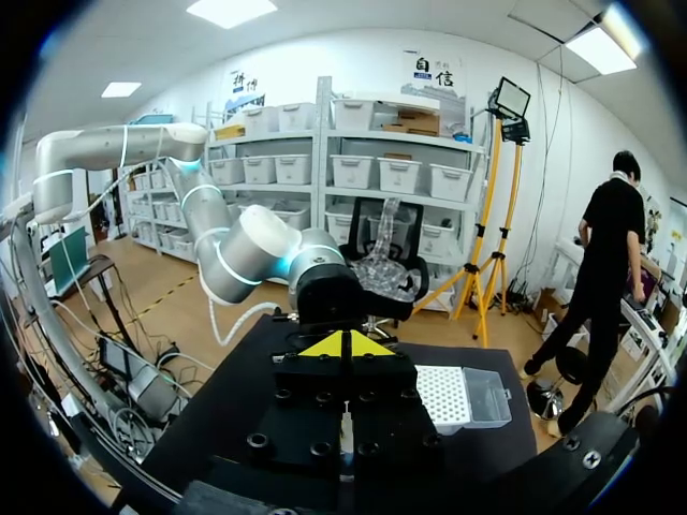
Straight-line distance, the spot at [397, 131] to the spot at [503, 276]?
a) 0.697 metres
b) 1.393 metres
b
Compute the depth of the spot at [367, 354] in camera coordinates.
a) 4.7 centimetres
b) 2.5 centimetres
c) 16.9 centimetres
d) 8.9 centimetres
d
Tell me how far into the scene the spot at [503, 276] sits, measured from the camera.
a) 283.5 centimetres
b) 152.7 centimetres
b
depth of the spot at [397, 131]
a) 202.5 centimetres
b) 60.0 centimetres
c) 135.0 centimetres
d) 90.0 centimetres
c
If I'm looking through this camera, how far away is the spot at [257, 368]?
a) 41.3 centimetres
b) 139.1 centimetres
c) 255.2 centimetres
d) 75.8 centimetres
a
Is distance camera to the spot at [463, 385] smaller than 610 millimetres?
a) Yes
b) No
a
